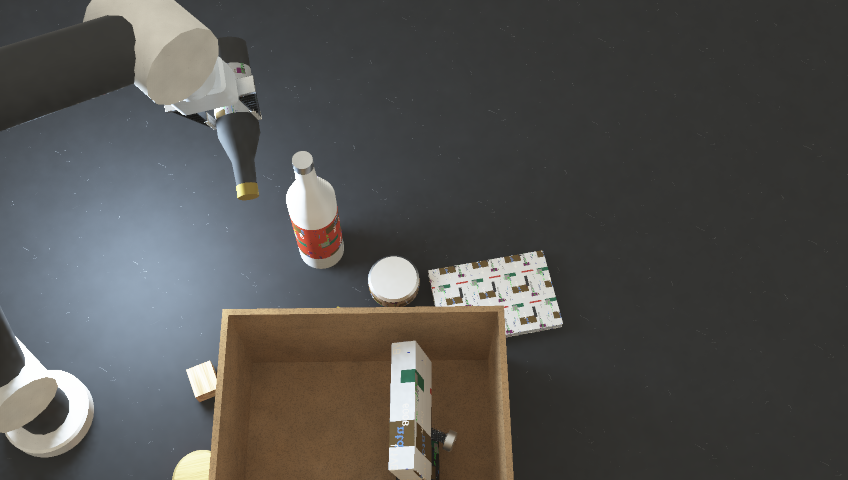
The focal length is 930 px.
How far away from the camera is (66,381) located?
1470 mm

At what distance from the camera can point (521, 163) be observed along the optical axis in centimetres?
168.4

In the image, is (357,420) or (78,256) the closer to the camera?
(357,420)

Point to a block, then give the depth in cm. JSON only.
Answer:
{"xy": [203, 380], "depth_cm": 147.8}

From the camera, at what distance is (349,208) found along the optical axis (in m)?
1.643

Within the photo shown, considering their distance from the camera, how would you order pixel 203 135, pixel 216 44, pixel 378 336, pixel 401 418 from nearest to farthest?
pixel 216 44, pixel 401 418, pixel 378 336, pixel 203 135

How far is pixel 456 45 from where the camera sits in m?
1.796

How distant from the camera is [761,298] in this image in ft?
5.161

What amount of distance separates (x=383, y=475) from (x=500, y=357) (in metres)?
0.299

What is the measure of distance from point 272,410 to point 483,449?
0.339 metres

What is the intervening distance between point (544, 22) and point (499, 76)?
15.7 cm

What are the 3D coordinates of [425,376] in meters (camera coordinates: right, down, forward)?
(0.002, 0.202, 1.380)

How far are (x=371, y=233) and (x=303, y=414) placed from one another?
0.336m

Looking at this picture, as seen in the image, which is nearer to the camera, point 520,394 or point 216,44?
point 216,44

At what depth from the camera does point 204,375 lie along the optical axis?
1.481m

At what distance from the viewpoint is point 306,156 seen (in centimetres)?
134.0

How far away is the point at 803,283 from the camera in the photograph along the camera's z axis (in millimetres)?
1585

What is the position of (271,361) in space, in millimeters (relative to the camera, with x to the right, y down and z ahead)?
(-247, 197, 1513)
